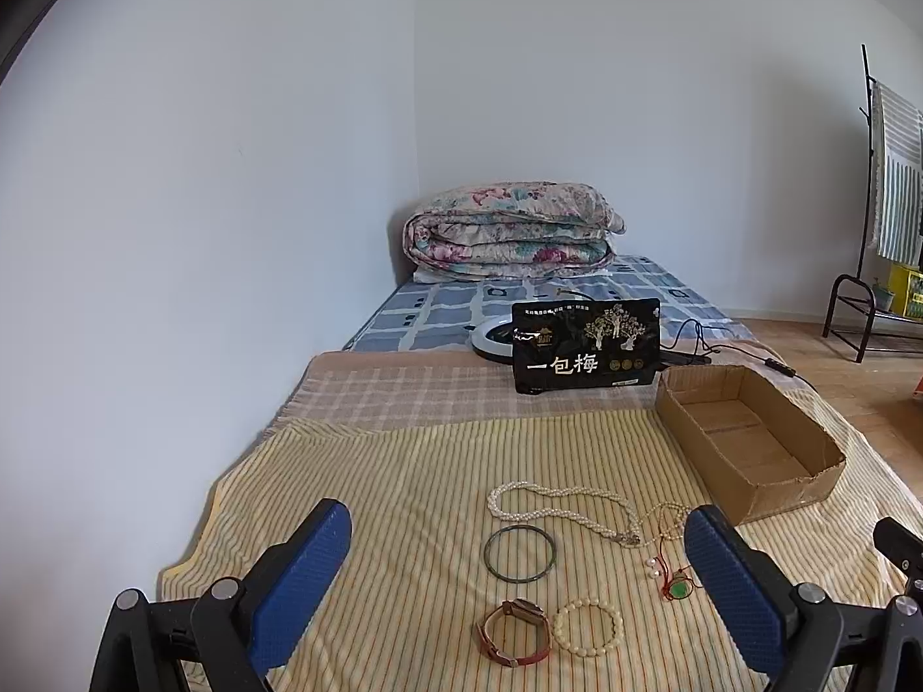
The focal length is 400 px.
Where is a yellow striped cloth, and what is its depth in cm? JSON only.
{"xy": [386, 678], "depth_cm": 25.0}
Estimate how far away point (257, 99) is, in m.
0.41
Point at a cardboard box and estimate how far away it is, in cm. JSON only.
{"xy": [763, 457], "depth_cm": 45.7}
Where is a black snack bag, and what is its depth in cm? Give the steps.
Location: (564, 342)
Endpoints: (584, 300), (588, 387)
Size in pixels = √((588 − 584)² + (387 − 300)²) = 87 px
Real size ≈ 13.7 cm
Depth = focal length × real size ÷ size in pixels = 400 × 13.7 ÷ 87 = 63.0 cm
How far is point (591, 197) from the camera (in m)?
1.19
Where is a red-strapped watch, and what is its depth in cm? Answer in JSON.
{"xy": [520, 610], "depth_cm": 29.8}
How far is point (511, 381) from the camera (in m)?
0.67
